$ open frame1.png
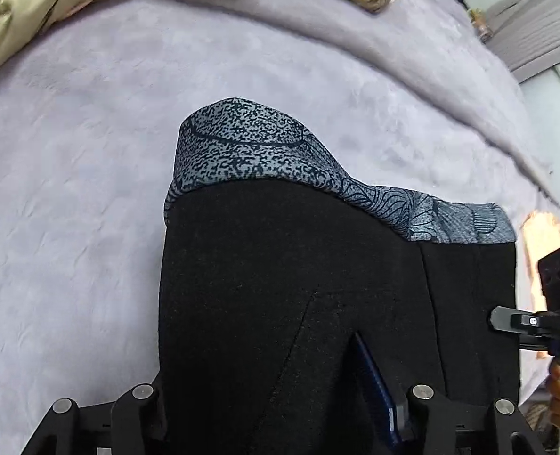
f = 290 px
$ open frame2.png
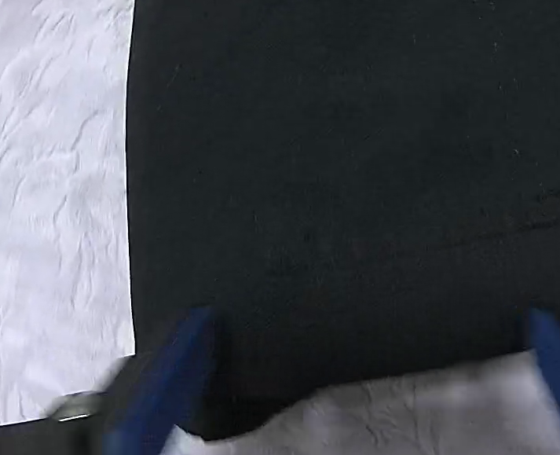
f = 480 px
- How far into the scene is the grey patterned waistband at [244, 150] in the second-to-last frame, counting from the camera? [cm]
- 12.2 centimetres.
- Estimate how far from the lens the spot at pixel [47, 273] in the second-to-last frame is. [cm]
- 15.4 centimetres.
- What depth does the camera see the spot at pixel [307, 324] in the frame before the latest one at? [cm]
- 11.3 centimetres.
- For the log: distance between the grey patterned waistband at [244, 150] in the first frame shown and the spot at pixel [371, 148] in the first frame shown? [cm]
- 21.8 centimetres.
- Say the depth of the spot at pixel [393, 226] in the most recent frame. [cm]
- 13.2 centimetres.
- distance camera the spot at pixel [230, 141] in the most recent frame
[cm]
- 14.2 centimetres.
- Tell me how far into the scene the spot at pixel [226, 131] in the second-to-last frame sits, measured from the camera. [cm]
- 12.2 centimetres.
